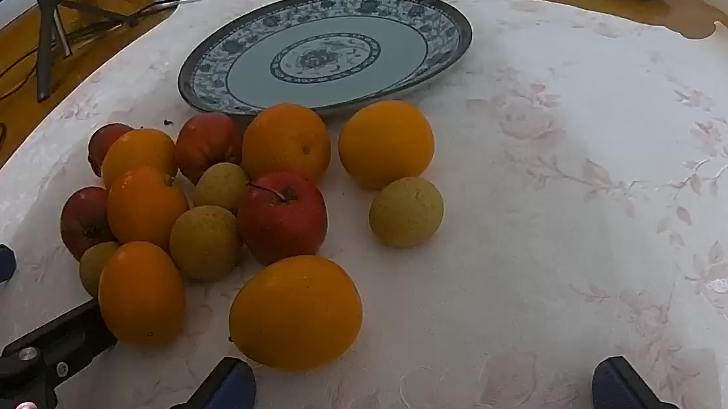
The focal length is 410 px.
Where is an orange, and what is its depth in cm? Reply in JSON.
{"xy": [297, 312], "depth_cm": 9.8}
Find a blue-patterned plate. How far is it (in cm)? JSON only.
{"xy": [326, 50], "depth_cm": 22.5}
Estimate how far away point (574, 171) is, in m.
0.17
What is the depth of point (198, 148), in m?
0.14
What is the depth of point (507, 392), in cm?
11.1
